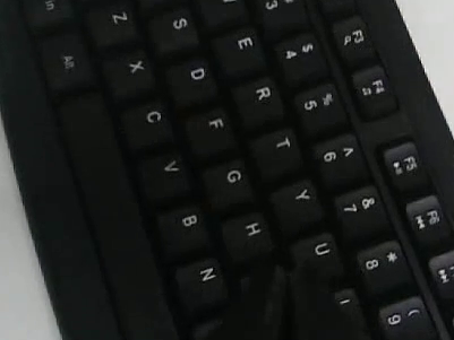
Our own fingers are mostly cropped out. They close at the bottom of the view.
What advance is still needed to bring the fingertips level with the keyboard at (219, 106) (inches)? 3 in
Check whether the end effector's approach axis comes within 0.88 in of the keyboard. no
